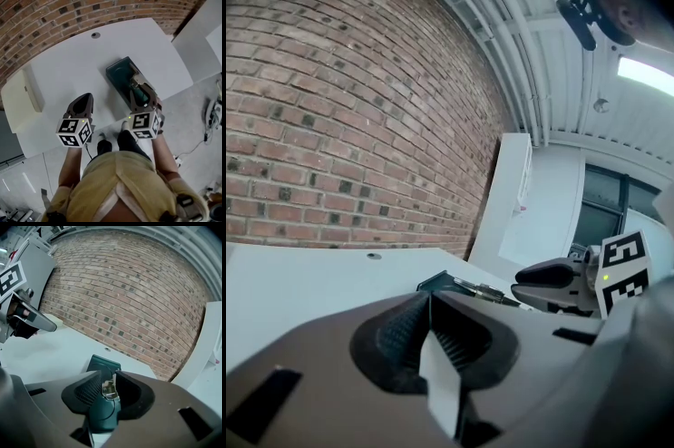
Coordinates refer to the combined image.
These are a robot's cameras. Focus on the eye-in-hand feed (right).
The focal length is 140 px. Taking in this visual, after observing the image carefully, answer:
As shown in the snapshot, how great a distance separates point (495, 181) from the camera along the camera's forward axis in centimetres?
126.2

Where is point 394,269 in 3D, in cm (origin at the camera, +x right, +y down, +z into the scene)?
(-19.3, 15.9, 43.9)

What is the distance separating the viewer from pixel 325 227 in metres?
0.359

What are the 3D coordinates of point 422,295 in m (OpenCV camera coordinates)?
(-0.020, 0.056, 0.097)

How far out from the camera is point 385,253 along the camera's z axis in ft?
1.738

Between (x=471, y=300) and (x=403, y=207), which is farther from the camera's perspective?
(x=403, y=207)

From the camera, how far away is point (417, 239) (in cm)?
76.5

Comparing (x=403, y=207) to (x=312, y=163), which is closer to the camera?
(x=312, y=163)

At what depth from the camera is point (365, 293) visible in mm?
271

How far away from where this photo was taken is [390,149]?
48.5 cm

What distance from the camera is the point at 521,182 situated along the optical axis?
46.19 inches

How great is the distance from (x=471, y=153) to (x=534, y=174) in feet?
6.366

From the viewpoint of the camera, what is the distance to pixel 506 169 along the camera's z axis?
3.998 ft

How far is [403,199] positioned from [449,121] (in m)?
0.547

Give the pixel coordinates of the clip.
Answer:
(485,291)

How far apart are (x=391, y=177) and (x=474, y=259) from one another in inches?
41.61

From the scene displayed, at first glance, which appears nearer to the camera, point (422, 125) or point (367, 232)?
point (367, 232)

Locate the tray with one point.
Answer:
(435, 284)

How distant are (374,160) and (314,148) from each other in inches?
8.55
